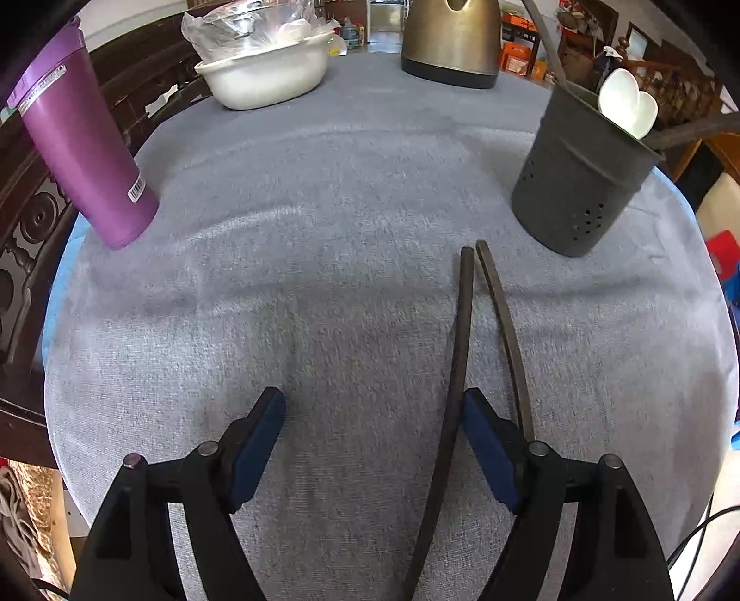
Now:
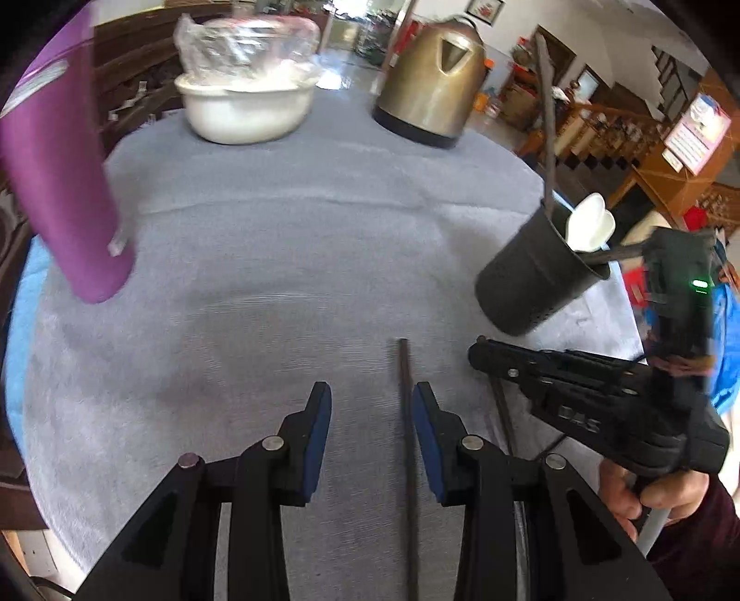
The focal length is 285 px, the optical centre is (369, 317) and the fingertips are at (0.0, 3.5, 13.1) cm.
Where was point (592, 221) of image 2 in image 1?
[629, 102]
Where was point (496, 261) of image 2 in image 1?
[526, 161]
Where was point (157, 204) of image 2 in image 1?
[183, 164]
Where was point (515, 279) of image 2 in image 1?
[554, 181]
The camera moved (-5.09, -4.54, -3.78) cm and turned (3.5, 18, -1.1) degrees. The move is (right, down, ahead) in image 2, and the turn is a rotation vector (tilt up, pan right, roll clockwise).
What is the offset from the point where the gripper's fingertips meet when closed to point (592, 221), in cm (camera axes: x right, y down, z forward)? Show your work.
Same point in image 1: (629, 102)
Lens distortion: too large to triangulate
Estimated depth ~ 16.3 cm
Right of the camera ~ 17.6 cm
Down from the camera ~ -7.6 cm
From the fingertips = (right, down, depth) - fingertips = (17.6, -7.6, 16.3) - (0.0, 3.5, 13.1) = (17.6, -11.1, 3.2) cm
Would the fingertips close on that exact spot? no
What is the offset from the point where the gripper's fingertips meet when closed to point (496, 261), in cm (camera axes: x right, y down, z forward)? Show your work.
Same point in image 1: (526, 161)
Lens distortion: too large to triangulate
Estimated depth ~ 22.1 cm
Right of the camera ~ 10.8 cm
Down from the camera ~ -4.7 cm
From the fingertips = (right, down, depth) - fingertips = (10.8, -4.7, 22.1) - (0.0, 3.5, 13.1) = (10.8, -8.2, 9.0) cm
Would the fingertips close on that exact spot? no
